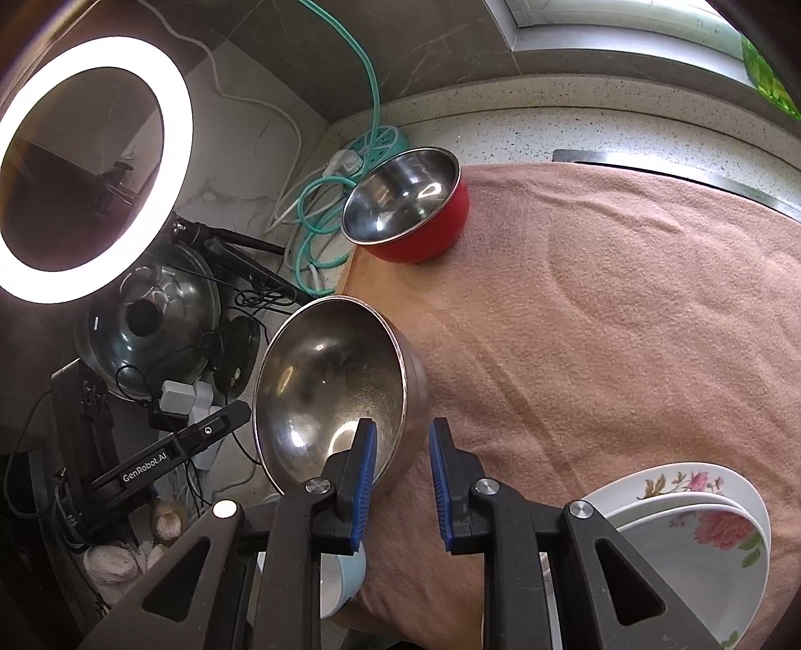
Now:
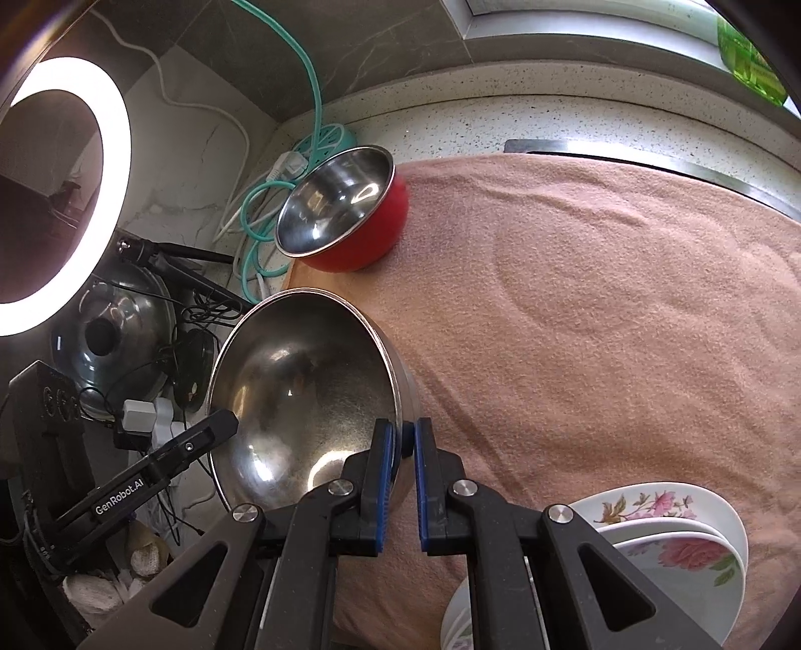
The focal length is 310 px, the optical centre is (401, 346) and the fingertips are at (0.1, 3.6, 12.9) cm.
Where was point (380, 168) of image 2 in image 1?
[445, 169]
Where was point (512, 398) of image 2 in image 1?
[565, 383]
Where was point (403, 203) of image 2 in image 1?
[465, 203]
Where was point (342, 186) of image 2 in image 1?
[406, 182]
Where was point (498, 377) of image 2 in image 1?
[552, 364]
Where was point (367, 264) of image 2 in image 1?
[430, 257]
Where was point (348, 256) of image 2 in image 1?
[412, 249]
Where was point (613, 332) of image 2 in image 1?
[654, 327]
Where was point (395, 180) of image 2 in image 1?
[460, 181]
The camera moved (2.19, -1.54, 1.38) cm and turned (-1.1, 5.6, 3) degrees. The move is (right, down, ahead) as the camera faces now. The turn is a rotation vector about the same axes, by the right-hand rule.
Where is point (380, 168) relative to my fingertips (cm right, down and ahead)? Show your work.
Match in image 1: (445, 169)
Lens distortion: too large to triangulate
Depth by eye ~ 21.3 cm
Right of the camera ~ -1.6 cm
Down from the camera ~ -14.0 cm
Offset = (right, down, depth) - fingertips = (-1.6, -14.0, 21.3) - (0.1, 3.6, 12.9) = (-1.7, -17.6, 8.4) cm
Between the fingers? no
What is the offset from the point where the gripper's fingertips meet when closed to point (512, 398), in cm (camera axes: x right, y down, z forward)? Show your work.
Match in image 1: (565, 383)
Lens distortion: large, but it mostly cancels out here
Corrected for the turn = (565, 383) rotated by (1.1, -5.6, -3) degrees = (529, 368)
Parallax in y = 368 - 398 = -30 px
Pixels from centre = 368 - 346 = 22 px
Depth = (focal length * move down - pixels from centre * move ahead) / parallax = (310 * (-1.54) - 22 * 1.38) / (-30) = (-477.4 - 30.36) / (-30) = -507.76 / (-30) = 16.9 cm
Right of the camera ~ 6.4 cm
Down from the camera ~ 3.0 cm
Offset = (right, down, depth) - fingertips = (6.4, 3.0, 16.9) - (0.1, 3.6, 12.9) = (6.3, -0.6, 4.0) cm
Between the fingers? no
